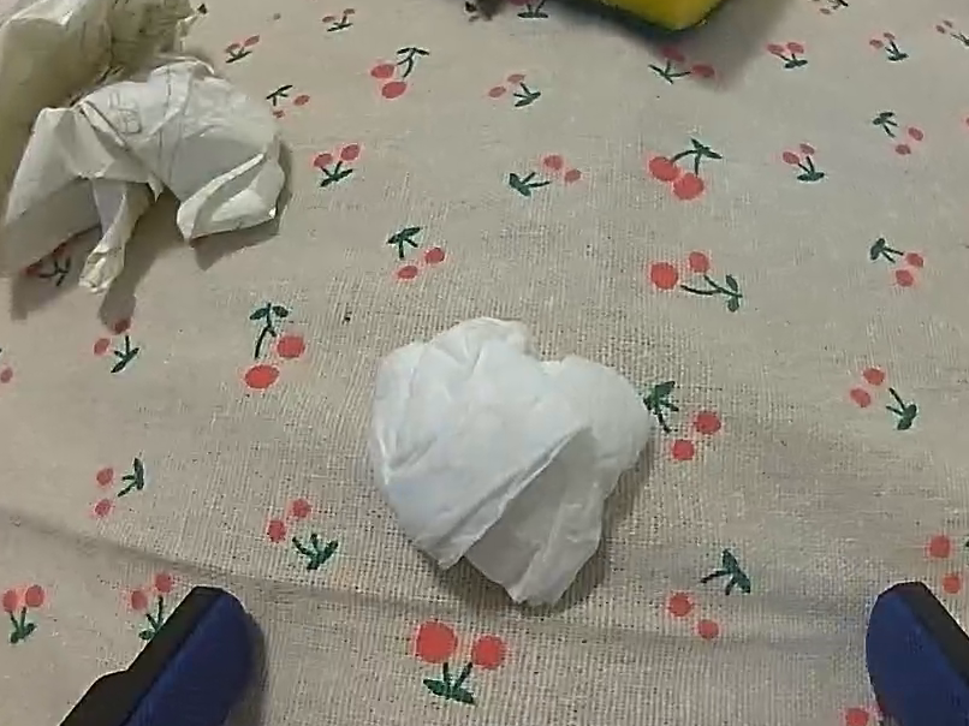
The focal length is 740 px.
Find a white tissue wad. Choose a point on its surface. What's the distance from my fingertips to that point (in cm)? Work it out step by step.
Where the fingertips would meet: at (570, 588), depth ~ 12.9 cm
White tissue wad: at (500, 451), depth ~ 9.8 cm
Forward = object depth - fingertip depth = 9.8 - 12.9 = -3.1 cm
Right of the fingertips ~ -1.0 cm
Down from the fingertips ~ -2.8 cm
Distance = sqrt(forward**2 + right**2 + down**2) = sqrt((-3.1)**2 + (-1.0)**2 + (-2.8)**2) = 4.3 cm
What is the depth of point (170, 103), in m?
0.13
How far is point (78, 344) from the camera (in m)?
0.14
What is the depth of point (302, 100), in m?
0.17
